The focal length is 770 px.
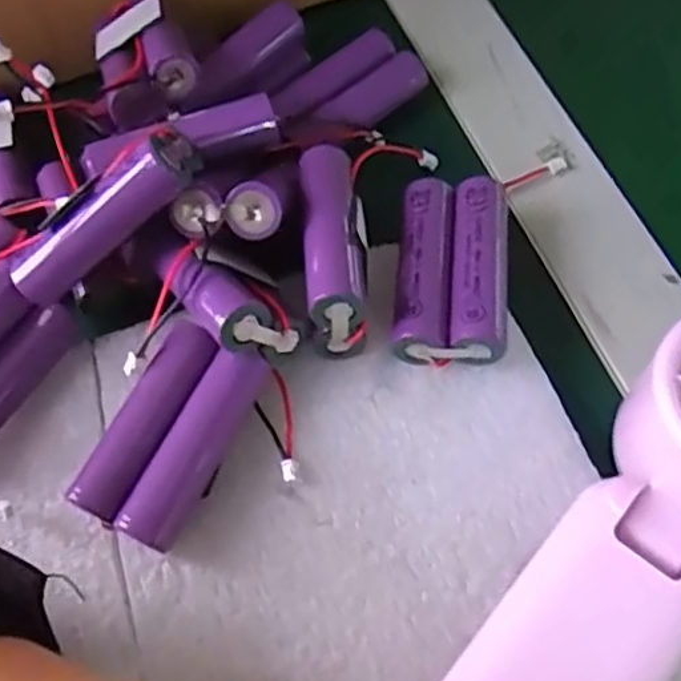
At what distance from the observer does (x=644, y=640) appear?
0.627 feet

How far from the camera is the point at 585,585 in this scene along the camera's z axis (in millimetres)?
196

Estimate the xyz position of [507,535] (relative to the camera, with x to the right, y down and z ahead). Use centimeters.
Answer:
(5.0, 5.8, 23.0)

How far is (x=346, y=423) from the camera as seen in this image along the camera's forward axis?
24.9cm

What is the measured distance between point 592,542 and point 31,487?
17.2 centimetres

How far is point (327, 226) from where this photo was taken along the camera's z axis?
9.72 inches

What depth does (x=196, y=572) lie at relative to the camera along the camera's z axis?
232 mm

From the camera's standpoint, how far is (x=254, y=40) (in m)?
0.31

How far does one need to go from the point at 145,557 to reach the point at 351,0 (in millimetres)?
271

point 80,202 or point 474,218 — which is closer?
point 80,202

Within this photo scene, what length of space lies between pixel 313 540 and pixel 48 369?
4.37 inches

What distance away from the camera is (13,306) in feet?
0.84

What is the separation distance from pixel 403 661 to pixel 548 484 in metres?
0.07

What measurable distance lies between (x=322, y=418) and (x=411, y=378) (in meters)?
0.03

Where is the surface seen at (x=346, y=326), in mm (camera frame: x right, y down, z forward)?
(2, -4, 244)

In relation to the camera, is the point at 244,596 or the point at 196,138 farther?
the point at 196,138

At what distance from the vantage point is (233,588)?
0.23 metres

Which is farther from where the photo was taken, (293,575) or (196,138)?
(196,138)

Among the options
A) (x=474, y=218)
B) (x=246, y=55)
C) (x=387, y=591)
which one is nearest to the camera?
(x=387, y=591)

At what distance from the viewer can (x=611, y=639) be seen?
191mm

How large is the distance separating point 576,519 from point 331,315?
0.301 ft

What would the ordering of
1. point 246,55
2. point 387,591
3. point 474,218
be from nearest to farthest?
point 387,591 → point 474,218 → point 246,55

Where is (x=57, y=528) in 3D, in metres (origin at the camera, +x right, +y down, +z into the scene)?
(-0.089, 0.059, 0.242)
